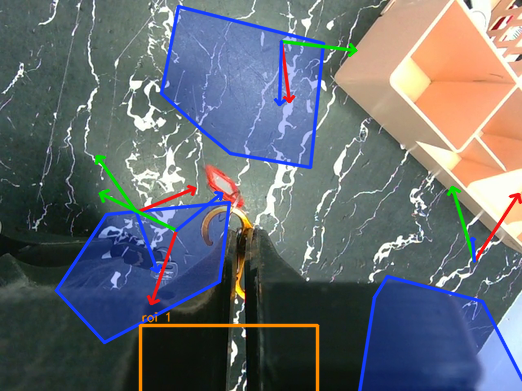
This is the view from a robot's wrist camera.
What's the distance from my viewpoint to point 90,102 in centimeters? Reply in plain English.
I'd estimate 24.9 centimeters.
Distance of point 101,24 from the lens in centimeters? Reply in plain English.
It's about 23.3 centimeters away.
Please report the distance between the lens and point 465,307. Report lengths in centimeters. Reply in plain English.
Its depth is about 43.2 centimeters.
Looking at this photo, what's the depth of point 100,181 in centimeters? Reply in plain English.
27.3 centimeters, roughly.
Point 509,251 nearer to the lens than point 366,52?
No.
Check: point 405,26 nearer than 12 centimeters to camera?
No.
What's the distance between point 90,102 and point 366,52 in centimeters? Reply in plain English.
Estimated: 22.2 centimeters.
